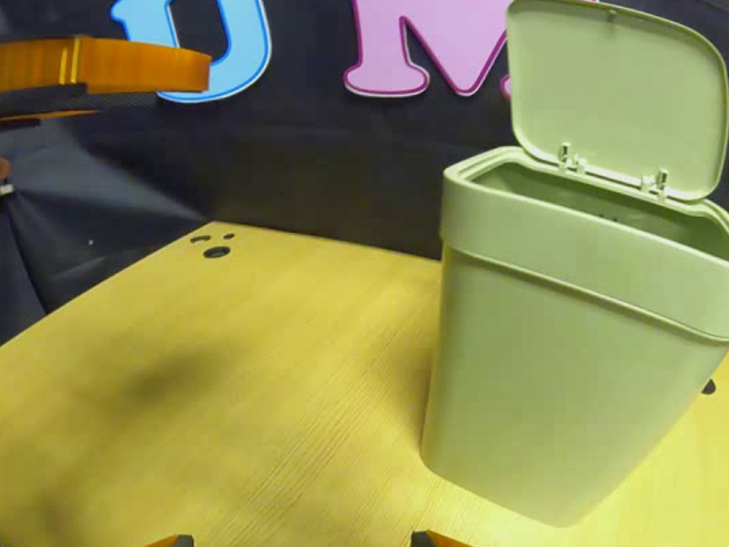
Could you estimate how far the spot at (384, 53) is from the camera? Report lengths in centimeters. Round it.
50 cm
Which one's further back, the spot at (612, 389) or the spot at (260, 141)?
the spot at (260, 141)
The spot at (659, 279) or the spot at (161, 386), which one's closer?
the spot at (659, 279)
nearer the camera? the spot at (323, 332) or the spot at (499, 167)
the spot at (499, 167)
